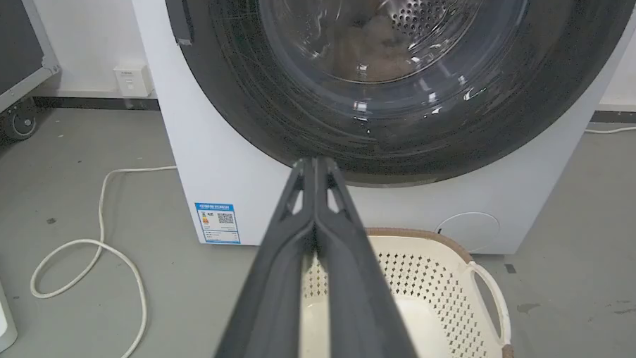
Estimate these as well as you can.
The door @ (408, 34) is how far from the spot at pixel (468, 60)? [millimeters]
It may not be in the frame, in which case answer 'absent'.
Roughly 89 millimetres

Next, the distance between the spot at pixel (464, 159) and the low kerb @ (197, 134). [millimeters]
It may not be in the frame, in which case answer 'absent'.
absent

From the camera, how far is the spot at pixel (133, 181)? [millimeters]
Roughly 879 millimetres

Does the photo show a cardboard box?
No

